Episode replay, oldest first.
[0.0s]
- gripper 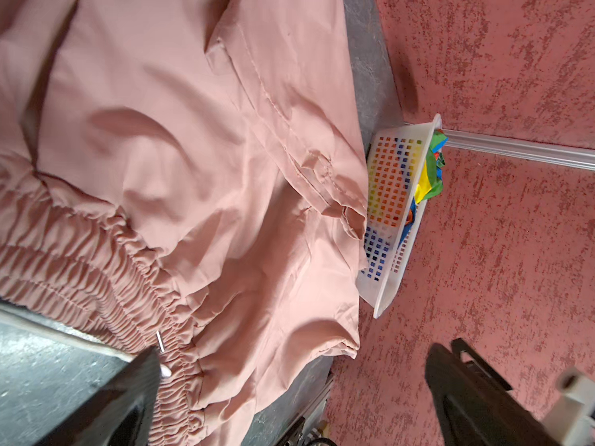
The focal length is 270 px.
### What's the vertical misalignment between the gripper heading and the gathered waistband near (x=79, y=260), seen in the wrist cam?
I'd say 0.7 cm up.

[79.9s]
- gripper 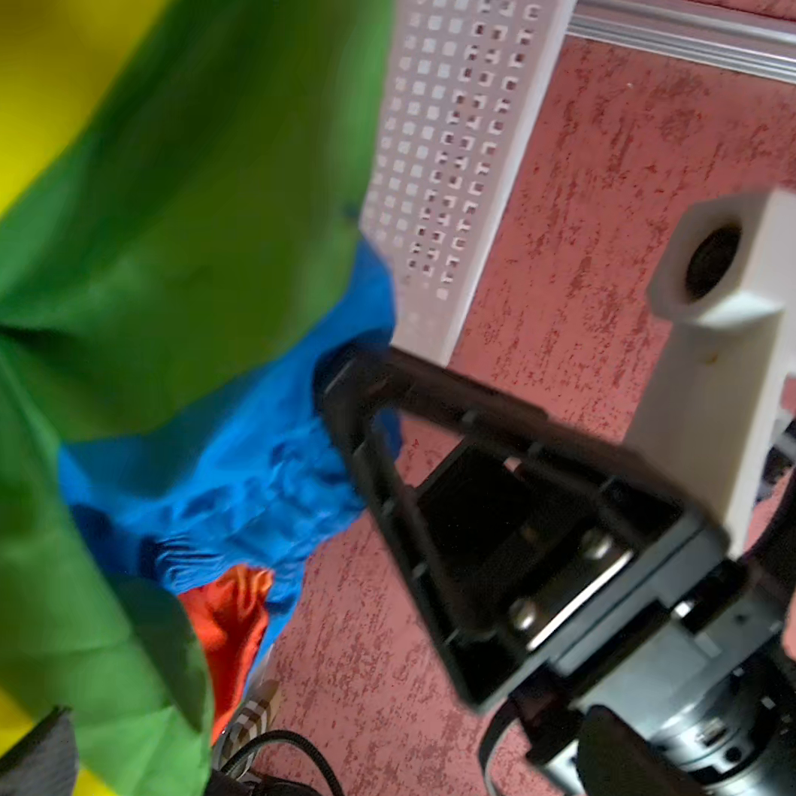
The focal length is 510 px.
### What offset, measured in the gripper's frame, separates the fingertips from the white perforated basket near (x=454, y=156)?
The white perforated basket near (x=454, y=156) is 8.4 cm to the right, 9.8 cm up and 29.5 cm forward.

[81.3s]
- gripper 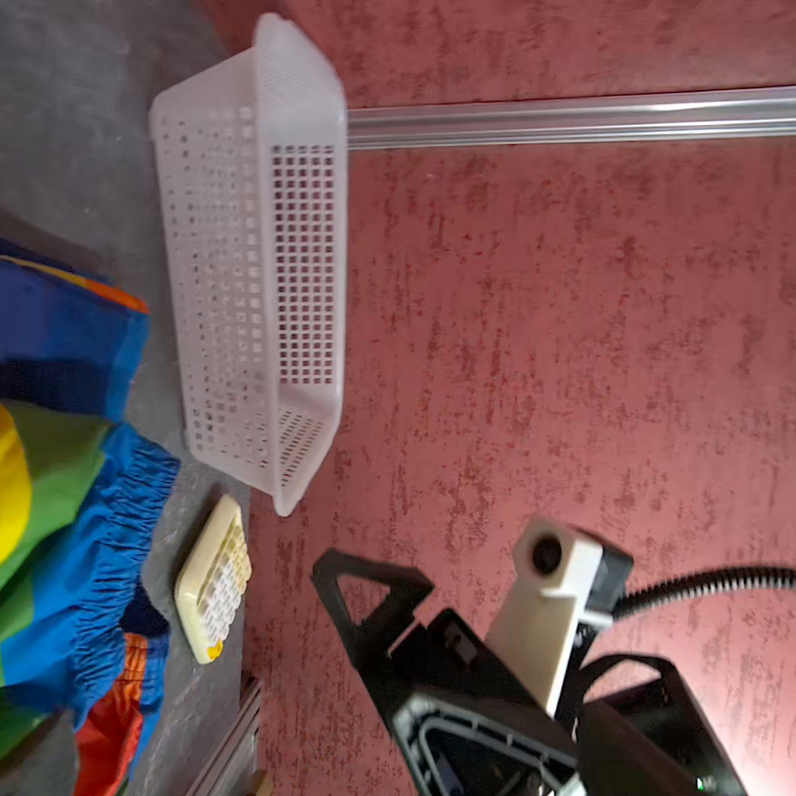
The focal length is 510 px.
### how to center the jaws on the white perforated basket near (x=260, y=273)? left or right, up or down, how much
I'd say 4.3 cm to the left and 3.0 cm up.

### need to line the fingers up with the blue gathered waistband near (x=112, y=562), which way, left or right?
Left, no doubt.

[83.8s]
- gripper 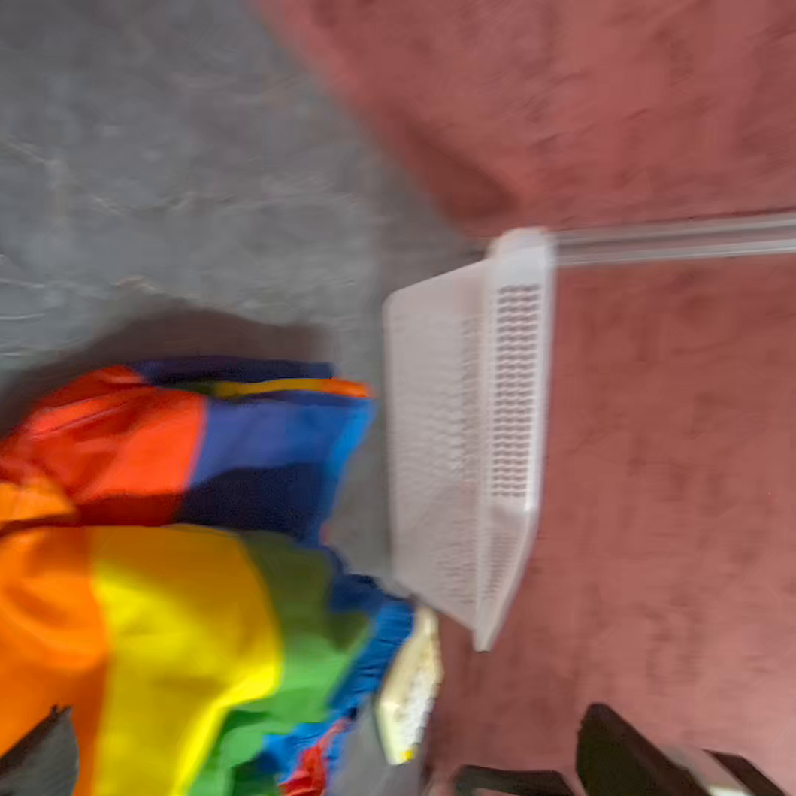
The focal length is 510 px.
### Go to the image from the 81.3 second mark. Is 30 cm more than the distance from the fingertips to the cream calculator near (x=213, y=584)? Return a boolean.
false

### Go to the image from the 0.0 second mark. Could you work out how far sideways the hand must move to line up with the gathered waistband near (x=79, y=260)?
Roughly 10.4 cm to the left.

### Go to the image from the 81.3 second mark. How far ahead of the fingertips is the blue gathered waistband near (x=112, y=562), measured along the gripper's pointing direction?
Roughly 15.8 cm ahead of the tips.

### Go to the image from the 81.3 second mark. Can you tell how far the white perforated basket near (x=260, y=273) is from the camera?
Close to 36.1 cm.

